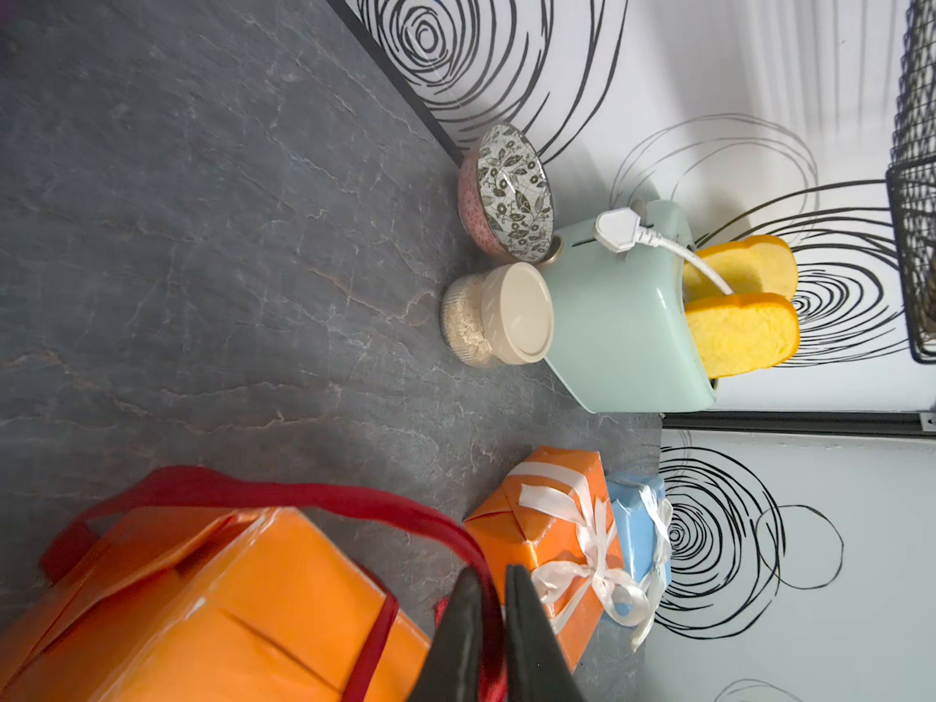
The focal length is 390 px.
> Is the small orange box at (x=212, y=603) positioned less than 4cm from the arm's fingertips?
No.
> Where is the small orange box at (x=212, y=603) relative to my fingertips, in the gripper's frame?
Left: 8.5cm, down: 3.0cm and forward: 1.3cm.
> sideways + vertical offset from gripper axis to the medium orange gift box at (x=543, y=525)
Right: 4.3cm and down: 17.2cm.
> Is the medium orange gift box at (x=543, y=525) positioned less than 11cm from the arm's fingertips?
No.
